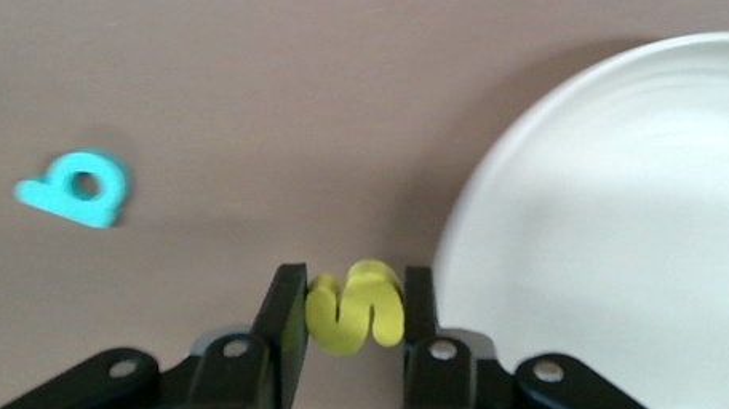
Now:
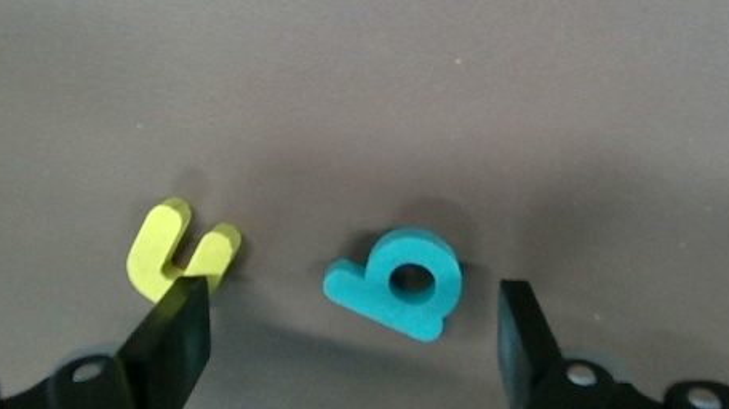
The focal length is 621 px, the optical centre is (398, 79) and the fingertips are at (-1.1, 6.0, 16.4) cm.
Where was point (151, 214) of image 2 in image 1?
out of view
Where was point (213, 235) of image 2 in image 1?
out of view
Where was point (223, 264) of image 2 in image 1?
out of view
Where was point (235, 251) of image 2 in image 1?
out of view
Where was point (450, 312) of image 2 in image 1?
[114, 205]
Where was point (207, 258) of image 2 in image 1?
out of view
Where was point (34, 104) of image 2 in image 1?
out of view
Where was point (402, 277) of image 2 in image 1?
[77, 182]
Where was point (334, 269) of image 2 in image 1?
[27, 180]
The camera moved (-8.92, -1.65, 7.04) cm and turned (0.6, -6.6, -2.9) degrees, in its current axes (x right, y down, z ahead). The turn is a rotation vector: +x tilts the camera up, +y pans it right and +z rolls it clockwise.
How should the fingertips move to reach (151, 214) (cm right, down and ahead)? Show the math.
In image 1: out of view, so can't triangulate
Depth by eye: about 15.3 cm
Right of the camera = (x - centre x) * depth / focal length = (151 - 398) * 15.3 / 621 = -6.1 cm
Down from the camera = (y - centre y) * depth / focal length = (214 - 79) * 15.3 / 621 = 3.3 cm
From the fingertips = (right, down, depth) - fingertips = (-6.1, 3.3, 15.3) - (-1.1, 6.0, 16.4) = (-5.0, -2.7, -1.1) cm
Between the fingers? no
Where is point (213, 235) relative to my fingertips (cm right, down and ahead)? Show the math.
In image 1: out of view, so can't triangulate
Depth by eye: about 15.3 cm
Right of the camera = (x - centre x) * depth / focal length = (213 - 398) * 15.3 / 621 = -4.6 cm
Down from the camera = (y - centre y) * depth / focal length = (235 - 79) * 15.3 / 621 = 3.8 cm
From the fingertips = (right, down, depth) - fingertips = (-4.6, 3.8, 15.3) - (-1.1, 6.0, 16.4) = (-3.5, -2.2, -1.1) cm
Between the fingers? no
